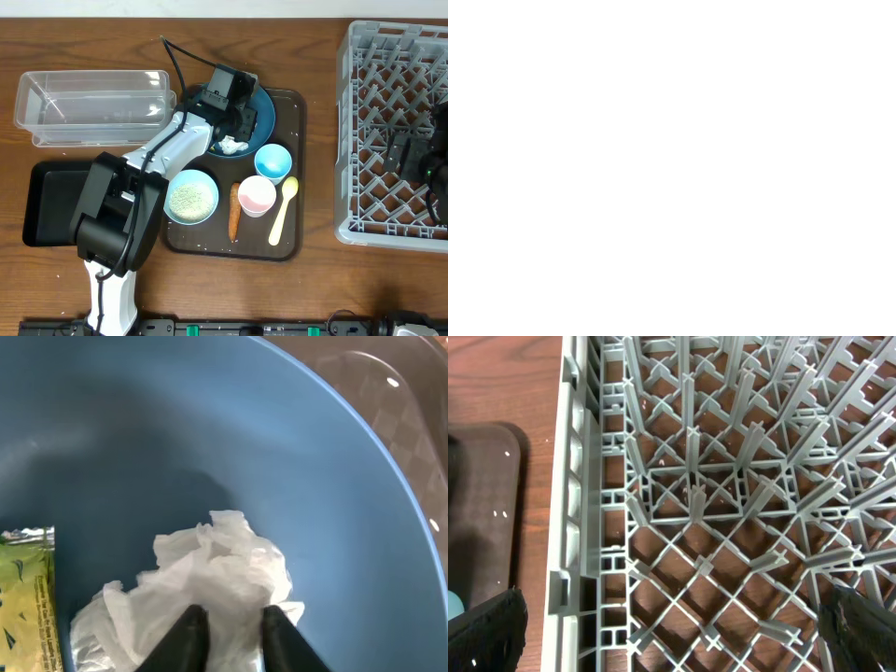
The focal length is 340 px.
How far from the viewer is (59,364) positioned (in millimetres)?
111

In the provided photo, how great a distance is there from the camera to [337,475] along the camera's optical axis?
11.6cm

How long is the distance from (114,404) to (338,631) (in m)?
0.121

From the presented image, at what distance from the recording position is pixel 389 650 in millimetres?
112

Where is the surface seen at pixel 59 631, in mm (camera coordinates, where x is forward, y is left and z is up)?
(127, 62, -48)

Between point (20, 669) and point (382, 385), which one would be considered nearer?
point (20, 669)

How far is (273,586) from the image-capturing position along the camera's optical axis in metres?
0.100

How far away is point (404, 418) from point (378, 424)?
0.015m

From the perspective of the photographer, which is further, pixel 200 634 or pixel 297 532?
pixel 297 532

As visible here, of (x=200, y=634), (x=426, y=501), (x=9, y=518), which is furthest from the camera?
(x=426, y=501)

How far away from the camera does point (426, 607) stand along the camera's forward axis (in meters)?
0.103

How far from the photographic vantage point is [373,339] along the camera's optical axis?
160mm

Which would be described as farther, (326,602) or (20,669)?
(326,602)

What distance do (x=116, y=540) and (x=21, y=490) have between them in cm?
4.0

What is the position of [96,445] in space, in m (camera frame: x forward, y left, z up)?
(0.137, 0.051, 0.024)

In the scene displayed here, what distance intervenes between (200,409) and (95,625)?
82 mm

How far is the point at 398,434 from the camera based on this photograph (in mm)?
161

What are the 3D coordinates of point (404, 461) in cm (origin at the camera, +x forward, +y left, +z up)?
(16.0, -8.8, 2.1)

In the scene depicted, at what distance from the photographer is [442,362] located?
0.526 feet

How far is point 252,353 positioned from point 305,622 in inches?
4.04

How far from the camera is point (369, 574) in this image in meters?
0.118

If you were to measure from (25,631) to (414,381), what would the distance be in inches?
7.74

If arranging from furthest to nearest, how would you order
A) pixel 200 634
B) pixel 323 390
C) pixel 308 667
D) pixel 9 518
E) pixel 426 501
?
pixel 426 501 → pixel 9 518 → pixel 323 390 → pixel 200 634 → pixel 308 667
